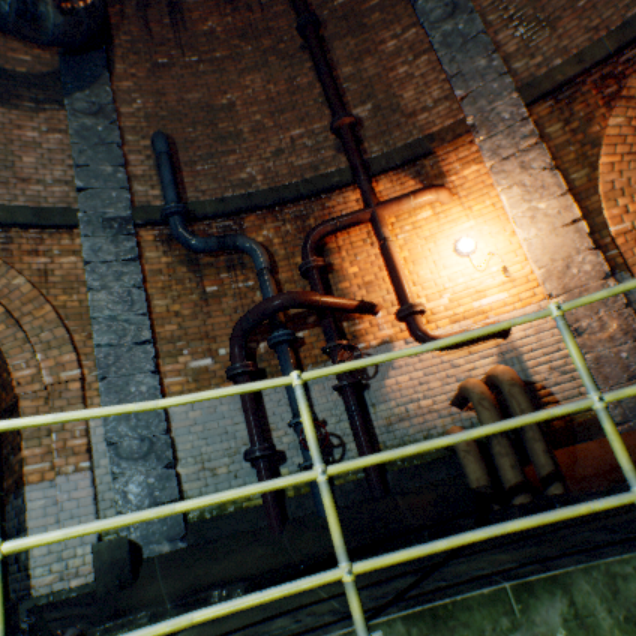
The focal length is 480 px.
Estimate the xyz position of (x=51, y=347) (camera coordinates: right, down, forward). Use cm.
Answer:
(-309, 35, 536)

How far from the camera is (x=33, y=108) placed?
682 centimetres

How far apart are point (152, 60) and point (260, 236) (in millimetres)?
3716

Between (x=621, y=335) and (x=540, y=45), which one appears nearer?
(x=621, y=335)

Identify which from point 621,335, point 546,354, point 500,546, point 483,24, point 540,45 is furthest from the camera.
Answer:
point 483,24

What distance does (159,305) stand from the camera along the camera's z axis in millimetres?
6211

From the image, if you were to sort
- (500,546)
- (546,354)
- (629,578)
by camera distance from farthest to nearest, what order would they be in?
(546,354), (500,546), (629,578)

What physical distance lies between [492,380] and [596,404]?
8.58 feet

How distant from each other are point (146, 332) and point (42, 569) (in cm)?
275

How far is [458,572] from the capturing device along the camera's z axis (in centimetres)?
273

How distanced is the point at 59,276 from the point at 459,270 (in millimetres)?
5132

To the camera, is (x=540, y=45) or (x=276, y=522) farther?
(x=540, y=45)

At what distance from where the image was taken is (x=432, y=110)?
721cm

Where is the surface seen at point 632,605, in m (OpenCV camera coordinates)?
(1.40, 1.30, 2.18)

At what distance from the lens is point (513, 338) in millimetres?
6006

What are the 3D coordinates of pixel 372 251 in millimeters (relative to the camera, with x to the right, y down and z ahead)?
(730, -904, 6760)

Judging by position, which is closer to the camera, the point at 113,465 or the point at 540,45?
the point at 113,465

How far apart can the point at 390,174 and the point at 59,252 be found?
4648 mm

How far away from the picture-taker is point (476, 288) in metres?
6.30

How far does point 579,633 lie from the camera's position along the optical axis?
85.2 inches

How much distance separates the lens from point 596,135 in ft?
20.3

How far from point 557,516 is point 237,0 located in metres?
9.40

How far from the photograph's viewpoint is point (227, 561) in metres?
4.60
